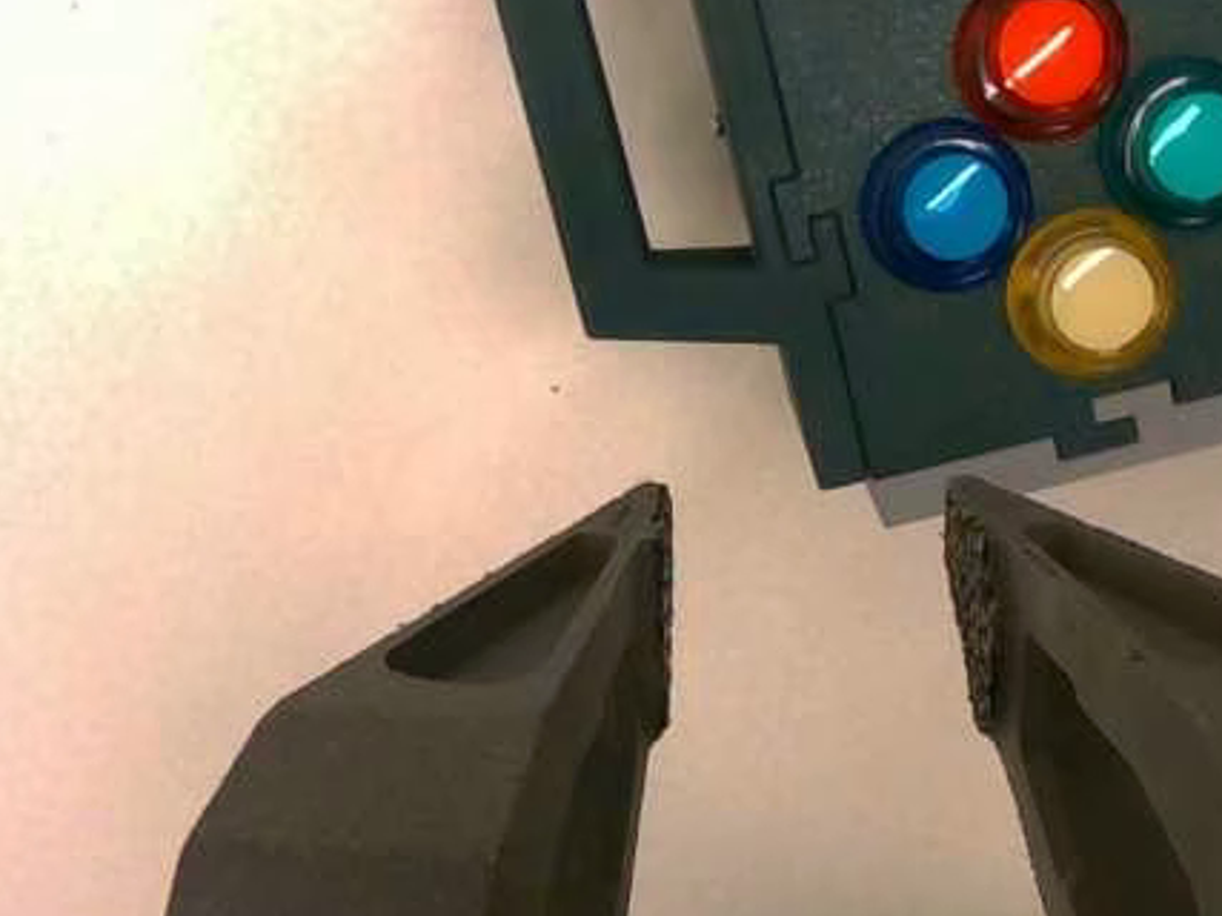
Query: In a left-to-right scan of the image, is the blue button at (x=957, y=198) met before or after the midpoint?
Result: After
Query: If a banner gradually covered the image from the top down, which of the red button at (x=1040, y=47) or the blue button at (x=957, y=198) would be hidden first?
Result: The red button
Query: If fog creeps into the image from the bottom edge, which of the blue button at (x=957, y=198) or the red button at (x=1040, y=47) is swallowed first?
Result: The blue button
